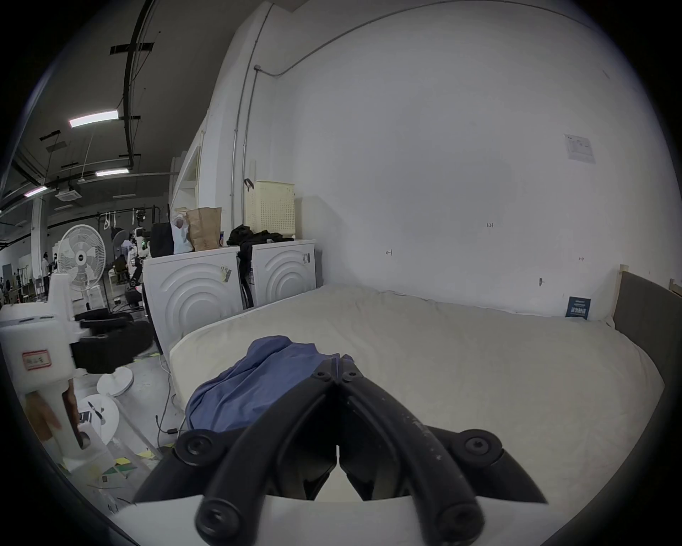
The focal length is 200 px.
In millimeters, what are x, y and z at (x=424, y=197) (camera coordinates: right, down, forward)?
(510, -469, 1116)

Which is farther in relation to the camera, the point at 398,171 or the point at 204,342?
the point at 398,171

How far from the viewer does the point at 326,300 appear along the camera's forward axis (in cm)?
111.7

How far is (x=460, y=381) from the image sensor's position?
1.418ft

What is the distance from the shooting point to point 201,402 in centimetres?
39.1

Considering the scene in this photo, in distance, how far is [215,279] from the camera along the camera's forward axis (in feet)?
3.259

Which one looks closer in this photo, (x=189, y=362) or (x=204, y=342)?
(x=189, y=362)

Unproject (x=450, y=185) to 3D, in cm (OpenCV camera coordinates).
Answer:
(64.1, -51.9, 99.8)

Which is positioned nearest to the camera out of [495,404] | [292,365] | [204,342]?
[495,404]

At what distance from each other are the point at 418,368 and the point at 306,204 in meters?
1.646

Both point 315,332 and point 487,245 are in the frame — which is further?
point 487,245

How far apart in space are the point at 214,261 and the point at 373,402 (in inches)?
45.81

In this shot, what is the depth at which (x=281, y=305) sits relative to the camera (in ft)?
3.467

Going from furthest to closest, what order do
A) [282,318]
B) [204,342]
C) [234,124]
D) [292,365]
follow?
[234,124] → [282,318] → [204,342] → [292,365]

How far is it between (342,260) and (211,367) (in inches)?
48.74

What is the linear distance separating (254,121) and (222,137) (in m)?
0.453

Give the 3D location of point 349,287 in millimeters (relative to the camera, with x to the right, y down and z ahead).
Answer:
(59, 97, 1382)

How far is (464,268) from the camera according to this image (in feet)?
3.389

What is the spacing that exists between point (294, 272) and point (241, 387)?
107.2 centimetres

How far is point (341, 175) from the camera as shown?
1.473 meters

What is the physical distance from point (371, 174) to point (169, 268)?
4.520 feet

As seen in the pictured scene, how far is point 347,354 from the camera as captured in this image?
60.3 centimetres

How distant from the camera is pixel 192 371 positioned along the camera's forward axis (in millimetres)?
501
